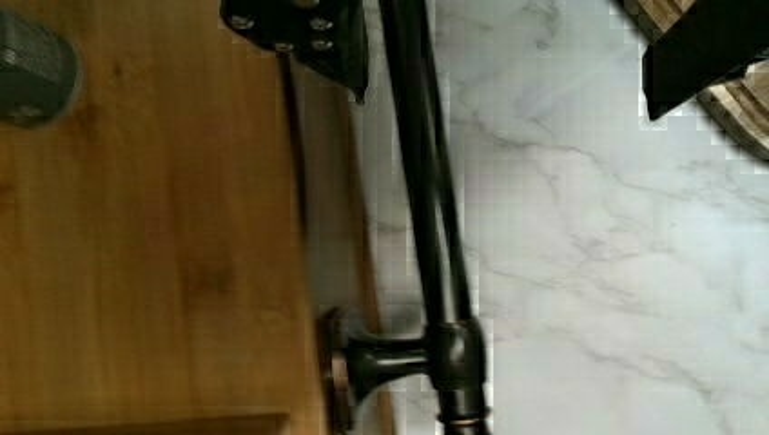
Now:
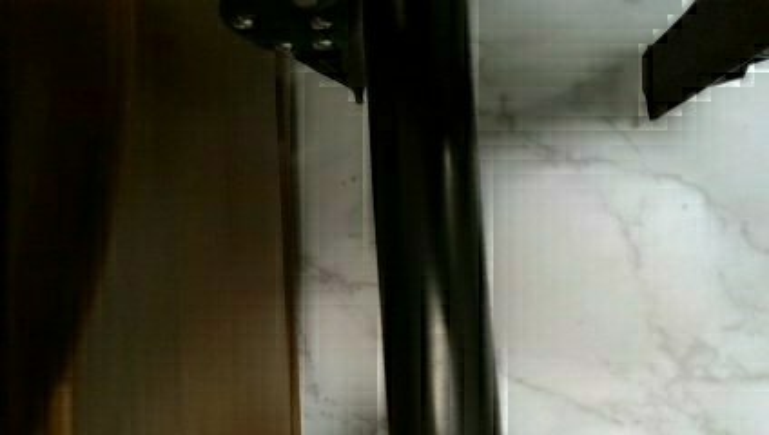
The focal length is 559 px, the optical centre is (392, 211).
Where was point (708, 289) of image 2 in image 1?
[597, 210]
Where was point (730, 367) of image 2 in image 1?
[612, 251]
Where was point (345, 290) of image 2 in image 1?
[394, 233]
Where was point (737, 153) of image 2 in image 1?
[608, 131]
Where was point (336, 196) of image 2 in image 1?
[382, 178]
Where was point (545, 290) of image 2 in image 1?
[507, 220]
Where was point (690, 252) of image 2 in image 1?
[586, 190]
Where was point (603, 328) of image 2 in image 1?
[541, 238]
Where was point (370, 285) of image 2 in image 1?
[406, 228]
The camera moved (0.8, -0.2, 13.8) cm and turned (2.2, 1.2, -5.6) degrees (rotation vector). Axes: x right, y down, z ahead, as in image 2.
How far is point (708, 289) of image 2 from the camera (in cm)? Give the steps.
Same point in image 1: (597, 210)
Lens distortion: small
Corrected for the turn = (597, 210) rotated by (-2.2, -1.2, 5.6) degrees = (582, 251)
Parallax in x = 582 − 708 = -126 px
Pixels from centre = 582 − 392 = 190 px
Depth = (focal length × move right − pixels from centre × move ahead) ÷ parallax = (559 × 0.8 − 190 × 13.8) ÷ (-126) = (447.2 − 2622) ÷ (-126) = -2174.8 ÷ (-126) = 17.3 cm
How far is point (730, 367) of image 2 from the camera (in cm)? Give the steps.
Same point in image 1: (612, 251)
Lens distortion: small
Corrected for the turn = (612, 251) rotated by (-2.2, -1.2, 5.6) degrees = (594, 293)
Parallax in x = 594 − 730 = -136 px
Pixels from centre = 594 − 392 = 202 px
Depth = (focal length × move right − pixels from centre × move ahead) ÷ parallax = (559 × 0.8 − 202 × 13.8) ÷ (-136) = (447.2 − 2787.6) ÷ (-136) = -2340.4 ÷ (-136) = 17.2 cm
